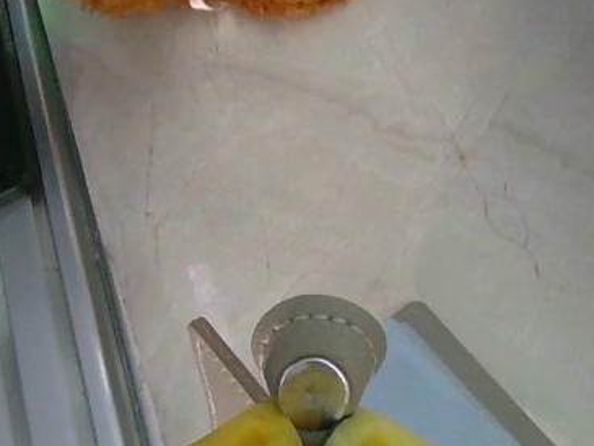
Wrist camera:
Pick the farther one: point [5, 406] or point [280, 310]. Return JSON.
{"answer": "point [5, 406]"}
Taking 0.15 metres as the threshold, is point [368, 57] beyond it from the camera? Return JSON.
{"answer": true}
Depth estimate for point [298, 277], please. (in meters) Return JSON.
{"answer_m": 0.248}
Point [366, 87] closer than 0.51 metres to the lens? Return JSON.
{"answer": true}
